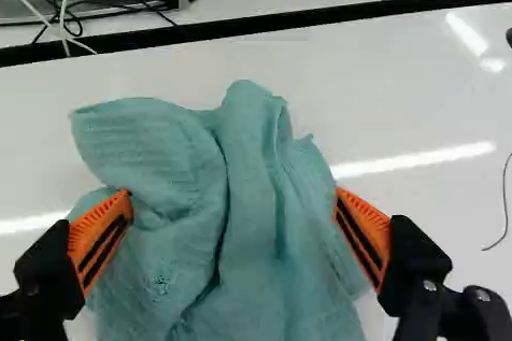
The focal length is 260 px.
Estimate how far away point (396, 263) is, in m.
0.11
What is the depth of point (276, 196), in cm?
18.1
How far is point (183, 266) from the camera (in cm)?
14.9
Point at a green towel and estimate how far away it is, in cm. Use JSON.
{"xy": [229, 284], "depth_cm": 14.7}
